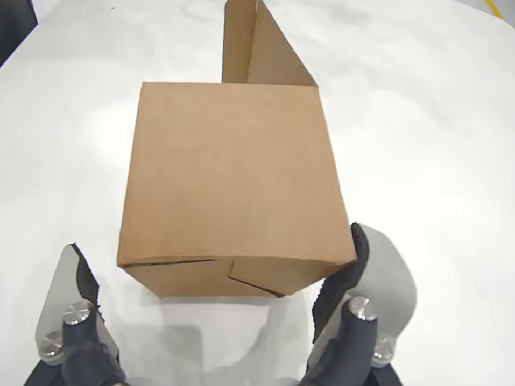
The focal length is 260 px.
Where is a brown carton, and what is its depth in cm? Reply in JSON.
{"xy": [233, 200], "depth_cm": 9.2}
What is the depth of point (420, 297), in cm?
16.4
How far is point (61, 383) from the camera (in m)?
0.08
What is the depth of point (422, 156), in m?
0.21
